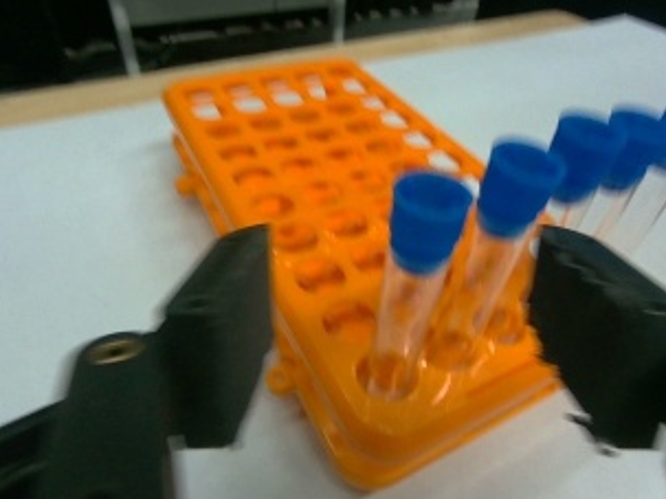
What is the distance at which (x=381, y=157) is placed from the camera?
23.4 cm

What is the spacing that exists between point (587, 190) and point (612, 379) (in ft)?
0.197

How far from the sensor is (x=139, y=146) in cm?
32.0

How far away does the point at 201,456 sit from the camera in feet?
0.571

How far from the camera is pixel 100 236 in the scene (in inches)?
10.06

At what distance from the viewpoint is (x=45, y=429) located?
6.6 centimetres

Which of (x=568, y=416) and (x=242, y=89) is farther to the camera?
(x=242, y=89)

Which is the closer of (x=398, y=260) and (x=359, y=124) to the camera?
(x=398, y=260)

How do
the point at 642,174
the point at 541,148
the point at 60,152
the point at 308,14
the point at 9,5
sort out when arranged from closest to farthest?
1. the point at 541,148
2. the point at 642,174
3. the point at 60,152
4. the point at 9,5
5. the point at 308,14

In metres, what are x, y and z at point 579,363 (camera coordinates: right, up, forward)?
(0.042, -0.019, 0.079)

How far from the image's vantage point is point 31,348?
204 millimetres

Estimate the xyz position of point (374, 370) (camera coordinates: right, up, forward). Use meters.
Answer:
(0.013, -0.036, 0.141)

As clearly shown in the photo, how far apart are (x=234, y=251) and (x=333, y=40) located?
6.260 feet

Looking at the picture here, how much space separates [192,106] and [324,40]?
2.052 m

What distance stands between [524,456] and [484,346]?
5.6 centimetres

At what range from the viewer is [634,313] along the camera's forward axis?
6.5 cm

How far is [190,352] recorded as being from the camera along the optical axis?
0.238ft

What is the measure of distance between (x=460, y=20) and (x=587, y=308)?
8.875 feet

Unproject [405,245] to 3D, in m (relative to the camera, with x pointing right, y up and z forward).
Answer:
(0.015, 0.001, 0.099)

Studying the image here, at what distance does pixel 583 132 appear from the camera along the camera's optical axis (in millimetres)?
112

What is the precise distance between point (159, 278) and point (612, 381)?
208 millimetres

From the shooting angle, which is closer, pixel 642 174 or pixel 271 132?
pixel 642 174

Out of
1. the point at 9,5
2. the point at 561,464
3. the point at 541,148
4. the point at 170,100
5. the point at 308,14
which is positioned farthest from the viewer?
the point at 308,14
